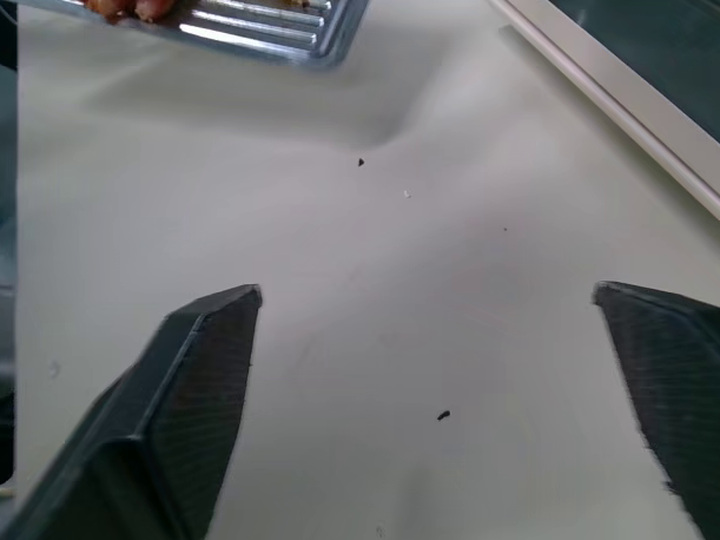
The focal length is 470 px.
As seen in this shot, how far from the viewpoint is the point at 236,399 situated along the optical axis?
83 millimetres

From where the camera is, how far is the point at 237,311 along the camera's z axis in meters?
0.09

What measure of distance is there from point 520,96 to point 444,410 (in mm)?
208

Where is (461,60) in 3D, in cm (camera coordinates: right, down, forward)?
(6.8, -14.1, 31.2)

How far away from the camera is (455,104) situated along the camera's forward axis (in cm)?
29.0

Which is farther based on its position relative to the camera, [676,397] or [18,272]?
[18,272]

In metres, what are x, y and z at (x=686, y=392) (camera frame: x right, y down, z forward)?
(0.051, 0.019, 0.072)

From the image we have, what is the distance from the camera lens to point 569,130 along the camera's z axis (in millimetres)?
268

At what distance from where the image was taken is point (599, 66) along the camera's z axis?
0.23 meters

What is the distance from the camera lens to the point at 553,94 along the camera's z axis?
0.29 m

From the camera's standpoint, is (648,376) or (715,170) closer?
(648,376)

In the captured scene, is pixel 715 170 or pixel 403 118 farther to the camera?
pixel 403 118

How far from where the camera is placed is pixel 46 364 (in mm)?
204

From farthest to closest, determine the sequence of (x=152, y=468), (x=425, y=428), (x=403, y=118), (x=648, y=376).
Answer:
(x=403, y=118) → (x=425, y=428) → (x=648, y=376) → (x=152, y=468)

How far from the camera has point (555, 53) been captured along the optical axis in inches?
9.89

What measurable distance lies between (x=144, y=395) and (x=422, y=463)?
0.434 feet

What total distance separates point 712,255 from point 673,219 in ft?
0.08

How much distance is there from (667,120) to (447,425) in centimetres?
16.6

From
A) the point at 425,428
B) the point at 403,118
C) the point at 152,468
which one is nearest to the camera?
the point at 152,468

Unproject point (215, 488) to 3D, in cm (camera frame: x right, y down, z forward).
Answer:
(-2.3, 3.5, 7.3)

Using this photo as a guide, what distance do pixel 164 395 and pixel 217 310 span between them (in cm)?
1.9

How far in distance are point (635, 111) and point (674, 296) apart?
0.571ft

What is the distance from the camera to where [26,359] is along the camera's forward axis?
0.679ft
